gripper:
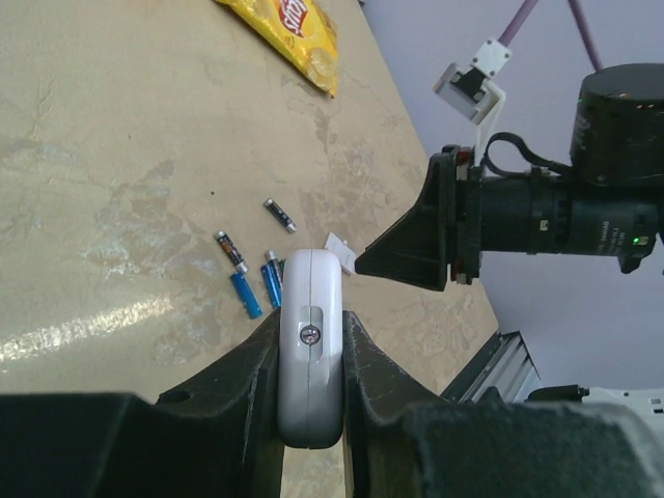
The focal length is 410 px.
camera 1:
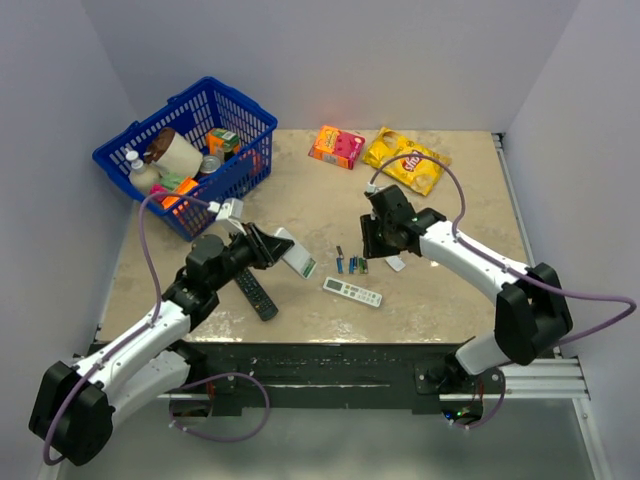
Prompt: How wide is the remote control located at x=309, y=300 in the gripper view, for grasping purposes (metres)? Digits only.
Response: 0.016

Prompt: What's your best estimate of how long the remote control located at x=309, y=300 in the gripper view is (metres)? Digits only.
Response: 0.052

